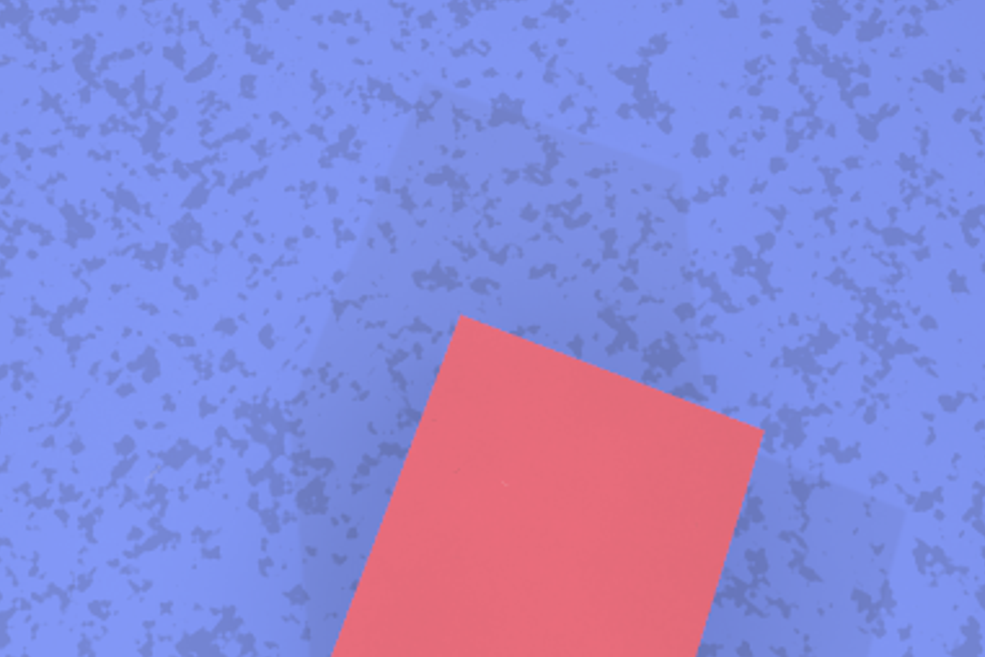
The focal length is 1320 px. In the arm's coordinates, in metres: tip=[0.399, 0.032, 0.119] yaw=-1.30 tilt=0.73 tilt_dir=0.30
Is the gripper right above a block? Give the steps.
Block: pixel (539, 585)
Spot straight below the gripper: (415, 594)
Offset right in the image: about 0.019 m
Offset up in the image: about 0.001 m
Image right, in the arm's axes = (cos(yaw), sin(yaw)) = (cos(-1.30), sin(-1.30)) = (0.267, -0.964)
Image up, in the arm's axes = (-sin(yaw), cos(yaw)) = (0.964, 0.267)
Move = offset right * image right + offset up * image up = 0.019 * (0.267, -0.964) + 0.001 * (0.964, 0.267) = (0.006, -0.018) m
New position = tip + move = (0.399, 0.032) + (0.006, -0.018) = (0.405, 0.014) m
Length of the move = sqrt(0.006^2 + (-0.018)^2) = 0.019 m
Lined up (within 0.02 m)? 0.019 < 0.02, so yes
